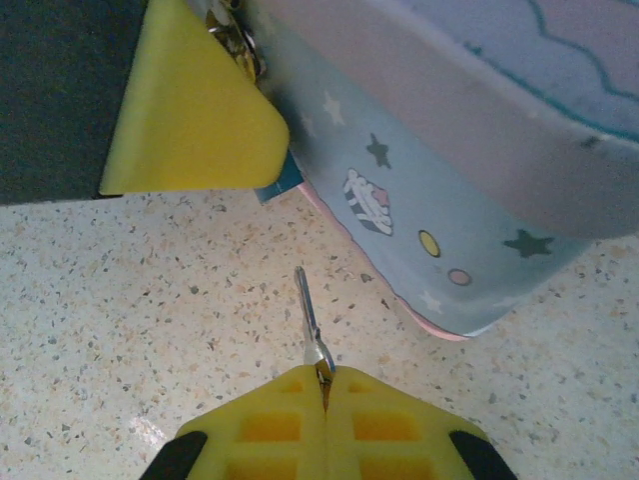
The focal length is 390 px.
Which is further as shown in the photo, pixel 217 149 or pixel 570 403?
pixel 570 403

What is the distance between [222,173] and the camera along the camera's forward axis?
0.08 meters

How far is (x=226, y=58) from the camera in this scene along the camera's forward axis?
0.07 meters

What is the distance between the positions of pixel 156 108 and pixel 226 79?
0.01 metres

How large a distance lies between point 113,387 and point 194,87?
13.8 cm

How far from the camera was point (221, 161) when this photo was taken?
0.08m

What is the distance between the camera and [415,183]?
0.217 ft

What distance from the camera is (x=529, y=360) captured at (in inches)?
4.90

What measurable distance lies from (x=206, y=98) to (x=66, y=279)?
0.500ft

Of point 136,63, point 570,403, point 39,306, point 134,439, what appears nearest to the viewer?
point 136,63

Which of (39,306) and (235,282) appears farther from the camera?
(39,306)

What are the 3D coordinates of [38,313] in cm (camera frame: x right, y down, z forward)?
(-13.0, 3.2, 17.8)

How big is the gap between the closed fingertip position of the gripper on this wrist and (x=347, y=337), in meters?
0.05

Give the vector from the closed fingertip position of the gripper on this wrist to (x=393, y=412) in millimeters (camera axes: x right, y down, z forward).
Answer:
(12, -4, -22)

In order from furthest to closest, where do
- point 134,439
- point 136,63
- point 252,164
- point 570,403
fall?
point 134,439 > point 570,403 > point 252,164 > point 136,63

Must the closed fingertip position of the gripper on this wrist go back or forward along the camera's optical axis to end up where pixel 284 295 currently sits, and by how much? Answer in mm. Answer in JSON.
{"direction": "forward", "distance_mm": 58}

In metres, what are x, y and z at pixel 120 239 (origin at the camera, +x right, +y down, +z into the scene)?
(-0.093, -0.002, 0.179)

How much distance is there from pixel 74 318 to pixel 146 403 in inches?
2.15

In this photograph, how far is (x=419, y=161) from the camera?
0.203 feet

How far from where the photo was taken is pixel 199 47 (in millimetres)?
67

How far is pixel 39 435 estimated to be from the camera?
158 mm

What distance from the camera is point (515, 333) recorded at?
0.420 feet

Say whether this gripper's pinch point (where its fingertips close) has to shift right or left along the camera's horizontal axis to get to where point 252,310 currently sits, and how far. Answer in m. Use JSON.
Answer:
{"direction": "left", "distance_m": 0.028}

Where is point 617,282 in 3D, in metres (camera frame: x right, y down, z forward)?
(0.096, 0.012, 0.125)

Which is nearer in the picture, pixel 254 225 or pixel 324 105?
pixel 324 105

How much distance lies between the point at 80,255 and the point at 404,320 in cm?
15.1

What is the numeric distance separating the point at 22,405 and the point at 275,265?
12.4 centimetres
